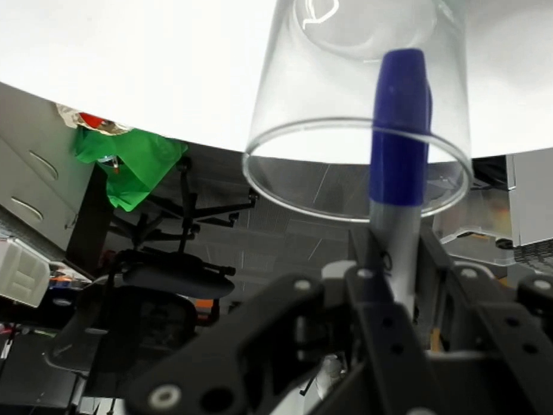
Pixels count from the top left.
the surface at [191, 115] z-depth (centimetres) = 29.7
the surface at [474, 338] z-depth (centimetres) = 10.2
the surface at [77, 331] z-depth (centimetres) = 242.7
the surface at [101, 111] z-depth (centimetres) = 31.0
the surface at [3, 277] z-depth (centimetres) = 148.6
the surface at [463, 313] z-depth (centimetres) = 11.1
